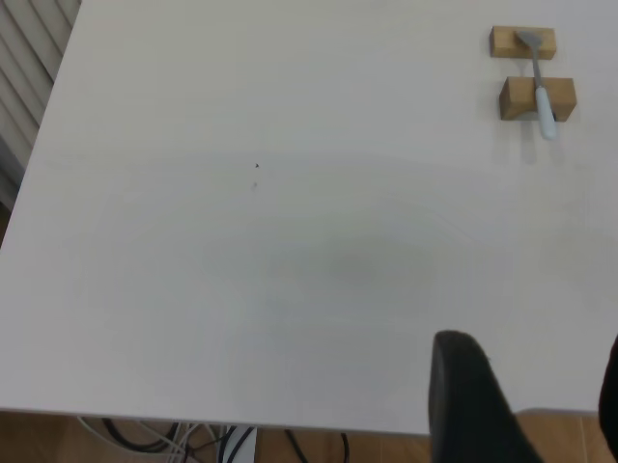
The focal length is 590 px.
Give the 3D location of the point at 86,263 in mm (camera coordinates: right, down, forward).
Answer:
(-196, 22, 511)

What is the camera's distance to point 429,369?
467 mm

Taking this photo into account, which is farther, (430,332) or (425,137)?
(425,137)

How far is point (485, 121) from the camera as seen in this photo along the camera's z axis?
0.574 metres

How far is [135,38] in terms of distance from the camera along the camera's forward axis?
0.627 m

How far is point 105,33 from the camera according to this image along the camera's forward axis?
63.0cm

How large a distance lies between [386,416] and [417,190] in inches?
8.03

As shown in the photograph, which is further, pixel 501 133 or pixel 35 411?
pixel 501 133

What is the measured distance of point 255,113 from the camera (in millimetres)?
581

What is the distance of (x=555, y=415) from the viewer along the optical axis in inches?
17.85

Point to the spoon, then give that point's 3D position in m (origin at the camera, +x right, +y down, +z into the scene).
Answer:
(542, 97), at (0.203, -0.127, 0.536)

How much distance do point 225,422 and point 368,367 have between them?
0.117 metres

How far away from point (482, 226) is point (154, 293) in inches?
11.39

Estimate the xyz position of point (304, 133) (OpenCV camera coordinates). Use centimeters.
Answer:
(-1.1, -10.2, 57.0)

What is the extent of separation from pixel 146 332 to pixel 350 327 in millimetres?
166

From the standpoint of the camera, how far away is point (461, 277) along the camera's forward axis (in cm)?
50.1

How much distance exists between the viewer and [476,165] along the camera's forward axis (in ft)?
1.809
